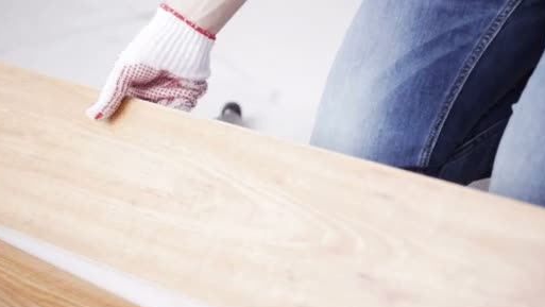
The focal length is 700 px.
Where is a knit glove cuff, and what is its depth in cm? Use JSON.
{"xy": [171, 46], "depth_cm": 81.4}
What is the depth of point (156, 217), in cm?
72.7
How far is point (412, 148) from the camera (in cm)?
80.5
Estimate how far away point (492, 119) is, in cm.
86.0
